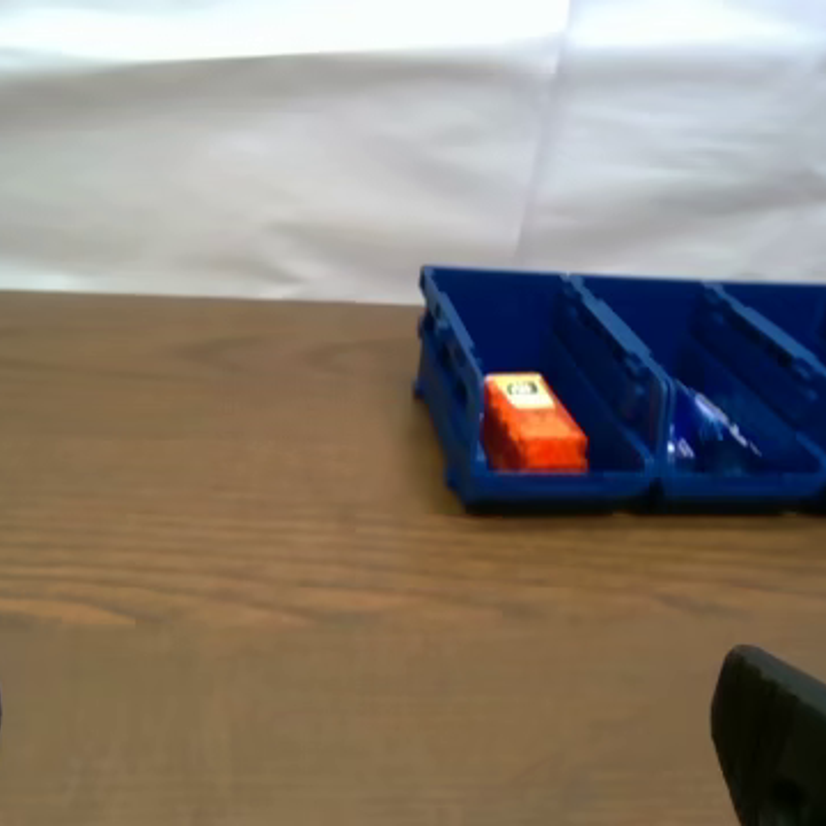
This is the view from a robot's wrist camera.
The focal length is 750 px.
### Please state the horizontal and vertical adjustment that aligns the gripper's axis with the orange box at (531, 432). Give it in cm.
Move 8.2 centimetres right and 10.8 centimetres down.

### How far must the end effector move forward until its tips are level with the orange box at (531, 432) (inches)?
Approximately 11.0 inches.

